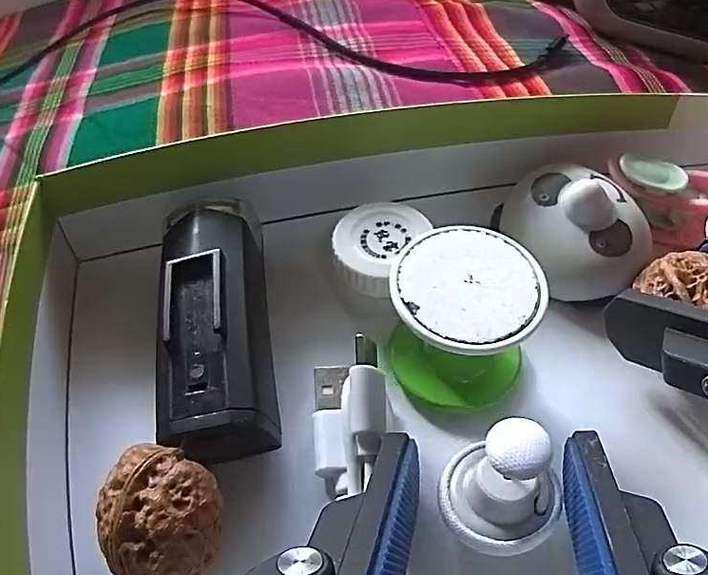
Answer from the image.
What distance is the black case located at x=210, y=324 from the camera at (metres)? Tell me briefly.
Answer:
In camera coordinates, the black case located at x=210, y=324 has a depth of 0.130 metres.
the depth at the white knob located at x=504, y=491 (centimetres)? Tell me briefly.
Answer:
The white knob located at x=504, y=491 is at a depth of 10.5 centimetres.
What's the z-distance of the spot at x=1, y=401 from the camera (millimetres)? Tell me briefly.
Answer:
The spot at x=1, y=401 has a depth from the camera of 105 millimetres.
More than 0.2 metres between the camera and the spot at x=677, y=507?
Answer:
no
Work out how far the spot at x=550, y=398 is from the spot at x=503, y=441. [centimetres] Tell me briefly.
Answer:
distance from the spot at x=550, y=398 to the spot at x=503, y=441 is roughly 4.5 centimetres
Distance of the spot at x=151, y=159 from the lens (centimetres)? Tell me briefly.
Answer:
The spot at x=151, y=159 sits 15.0 centimetres from the camera.
